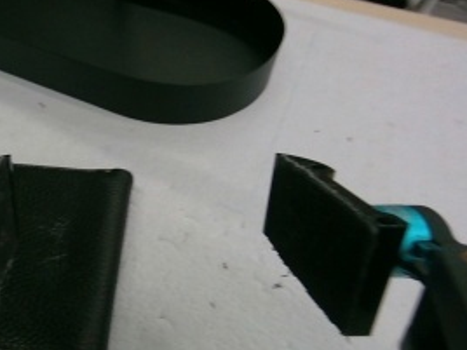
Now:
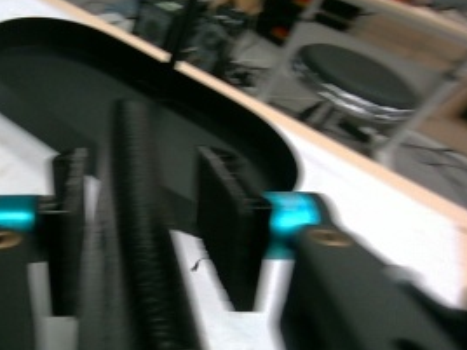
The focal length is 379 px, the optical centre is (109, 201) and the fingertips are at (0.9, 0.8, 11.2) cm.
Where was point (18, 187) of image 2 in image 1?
out of view
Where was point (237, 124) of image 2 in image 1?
out of view
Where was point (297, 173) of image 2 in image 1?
[282, 36]
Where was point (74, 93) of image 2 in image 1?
[27, 11]
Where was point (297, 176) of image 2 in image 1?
[281, 40]
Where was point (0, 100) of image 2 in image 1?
out of view
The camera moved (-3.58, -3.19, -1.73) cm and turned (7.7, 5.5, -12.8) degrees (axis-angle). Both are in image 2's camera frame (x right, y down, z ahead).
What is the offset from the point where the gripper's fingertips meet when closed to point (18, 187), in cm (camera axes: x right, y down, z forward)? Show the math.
In image 1: out of view, so can't triangulate
Estimated depth ~ 25.3 cm
Right of the camera = (x - centre x) * depth / focal length = (18 - 109) * 25.3 / 379 = -6.1 cm
Down from the camera = (y - centre y) * depth / focal length = (187 - 201) * 25.3 / 379 = -0.9 cm
Offset = (right, down, depth) - fingertips = (-6.1, -0.9, 25.3) - (0.9, 0.8, 11.2) = (-7.0, -1.7, 14.1) cm
Would the fingertips close on that exact spot? no
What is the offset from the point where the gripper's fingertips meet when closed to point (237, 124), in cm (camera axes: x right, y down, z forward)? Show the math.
In image 1: out of view, so can't triangulate
Estimated depth ~ 34.1 cm
Right of the camera = (x - centre x) * depth / focal length = (237 - 109) * 34.1 / 379 = 11.5 cm
Down from the camera = (y - centre y) * depth / focal length = (124 - 201) * 34.1 / 379 = -6.9 cm
Offset = (right, down, depth) - fingertips = (11.5, -6.9, 34.1) - (0.9, 0.8, 11.2) = (10.6, -7.7, 22.9) cm
Would the fingertips close on that exact spot? no
